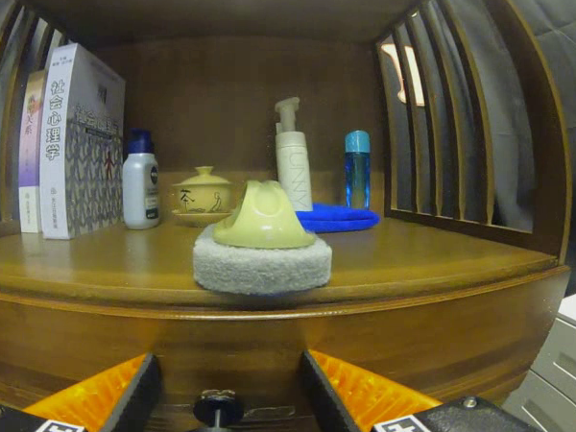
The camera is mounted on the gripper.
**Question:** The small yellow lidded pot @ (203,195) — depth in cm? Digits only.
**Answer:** 36.8

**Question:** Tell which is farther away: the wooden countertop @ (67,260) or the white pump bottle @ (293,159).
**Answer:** white pump bottle

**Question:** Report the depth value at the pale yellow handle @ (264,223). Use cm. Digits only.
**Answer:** 16.4

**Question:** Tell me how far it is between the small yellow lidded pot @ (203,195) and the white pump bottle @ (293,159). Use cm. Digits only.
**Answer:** 13.5

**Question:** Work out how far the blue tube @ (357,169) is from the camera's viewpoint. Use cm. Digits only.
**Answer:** 42.8

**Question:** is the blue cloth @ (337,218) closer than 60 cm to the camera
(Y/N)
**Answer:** Y

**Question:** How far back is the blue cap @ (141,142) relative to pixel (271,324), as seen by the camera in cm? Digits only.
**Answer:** 20.6

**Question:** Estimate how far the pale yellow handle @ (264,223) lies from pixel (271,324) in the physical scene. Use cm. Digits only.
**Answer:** 6.0

